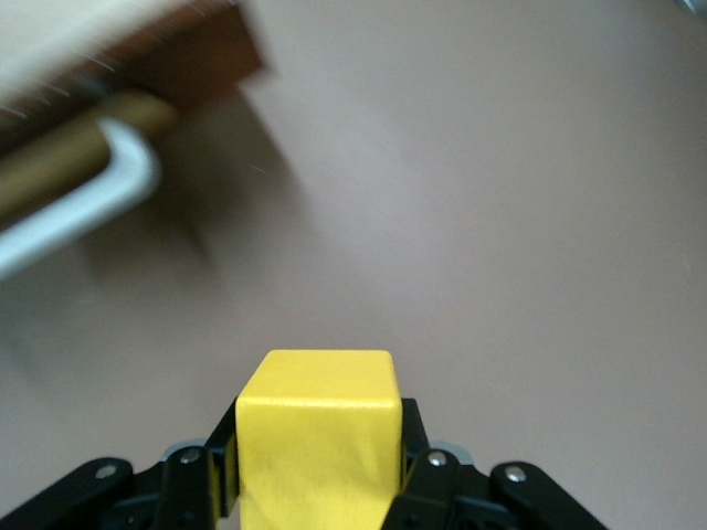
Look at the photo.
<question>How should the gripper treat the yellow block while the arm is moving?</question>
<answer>Keep a steady, firm grip</answer>
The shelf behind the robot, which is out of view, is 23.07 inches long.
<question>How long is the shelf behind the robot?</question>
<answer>23.07 inches</answer>
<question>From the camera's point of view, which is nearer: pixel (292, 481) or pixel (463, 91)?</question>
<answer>Pixel (292, 481).</answer>
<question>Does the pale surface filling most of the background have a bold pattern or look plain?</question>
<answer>It looks plain</answer>
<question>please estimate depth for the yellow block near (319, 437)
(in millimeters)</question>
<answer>Around 124 millimeters.</answer>
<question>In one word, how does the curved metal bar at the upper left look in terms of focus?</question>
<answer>Blurry</answer>
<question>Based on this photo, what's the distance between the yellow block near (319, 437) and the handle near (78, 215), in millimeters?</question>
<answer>Around 170 millimeters.</answer>
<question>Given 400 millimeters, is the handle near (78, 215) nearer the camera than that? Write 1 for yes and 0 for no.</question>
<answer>1</answer>
